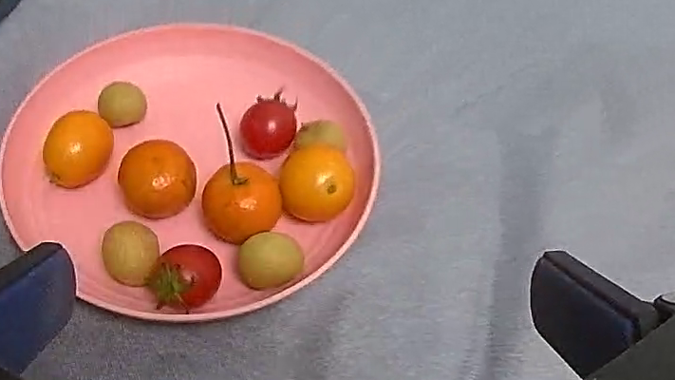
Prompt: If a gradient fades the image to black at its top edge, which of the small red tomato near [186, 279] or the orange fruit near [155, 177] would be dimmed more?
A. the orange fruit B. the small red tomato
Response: A

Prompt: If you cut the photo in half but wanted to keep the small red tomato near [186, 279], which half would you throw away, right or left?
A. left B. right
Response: B

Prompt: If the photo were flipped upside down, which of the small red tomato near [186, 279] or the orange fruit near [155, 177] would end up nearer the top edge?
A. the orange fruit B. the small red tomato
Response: B

